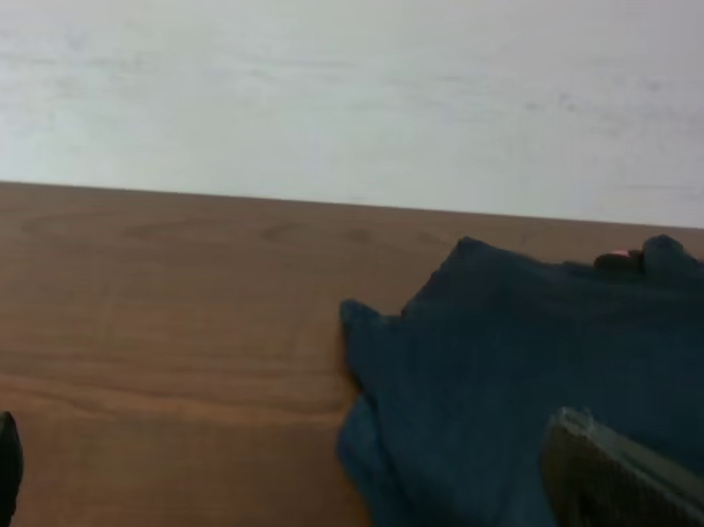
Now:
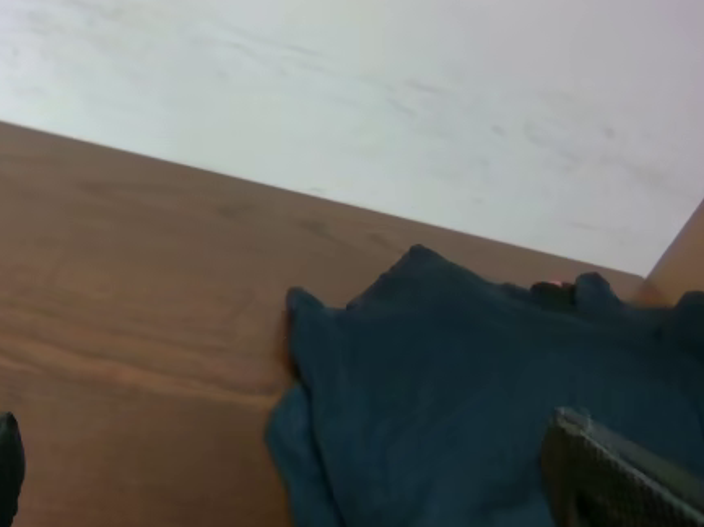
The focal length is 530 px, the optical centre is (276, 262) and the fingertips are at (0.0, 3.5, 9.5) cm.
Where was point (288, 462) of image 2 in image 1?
[364, 478]
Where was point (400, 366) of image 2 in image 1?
[463, 366]
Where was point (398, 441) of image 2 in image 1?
[470, 443]
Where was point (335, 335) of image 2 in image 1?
[391, 343]
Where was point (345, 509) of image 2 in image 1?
[426, 520]
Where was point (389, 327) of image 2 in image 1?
[447, 327]
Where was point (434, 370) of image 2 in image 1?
[499, 364]
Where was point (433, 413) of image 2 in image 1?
[502, 410]
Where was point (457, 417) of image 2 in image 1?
[529, 410]
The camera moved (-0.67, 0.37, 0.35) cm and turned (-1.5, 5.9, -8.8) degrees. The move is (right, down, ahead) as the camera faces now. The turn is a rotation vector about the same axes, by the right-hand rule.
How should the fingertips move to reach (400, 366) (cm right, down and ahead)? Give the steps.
Same point in image 1: (463, 366)
Lens distortion: small
Without the rotation = (463, 366) rotated by (1.5, -5.9, 8.8) degrees = (387, 371)
Disparity in x = 387 - 400 = -13 px
Pixels from centre = 387 - 276 = 111 px
Depth = (focal length * move right - pixels from centre * move ahead) / disparity = (530 * (-0.67) - 111 * 0.35) / (-13) = (-355.1 - 38.85) / (-13) = -393.95 / (-13) = 30.3 cm
Right of the camera = (x - centre x) * depth / focal length = (400 - 276) * 30.3 / 530 = 7.1 cm
Down from the camera = (y - centre y) * depth / focal length = (366 - 262) * 30.3 / 530 = 5.9 cm
From the fingertips = (right, down, depth) - fingertips = (7.1, 5.9, 30.3) - (0.0, 3.5, 9.5) = (7.1, 2.4, 20.8) cm
Would the fingertips close on that exact spot? no
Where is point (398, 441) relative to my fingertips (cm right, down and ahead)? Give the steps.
Same point in image 1: (470, 443)
Lens distortion: small, but the parallax is too slight for a reliable depth
Depth ~ 27.1 cm
Right of the camera = (x - centre x) * depth / focal length = (398 - 276) * 27.1 / 530 = 6.2 cm
Down from the camera = (y - centre y) * depth / focal length = (441 - 262) * 27.1 / 530 = 9.2 cm
From the fingertips = (right, down, depth) - fingertips = (6.2, 9.2, 27.1) - (0.0, 3.5, 9.5) = (6.2, 5.7, 17.6) cm
Would the fingertips close on that exact spot? no
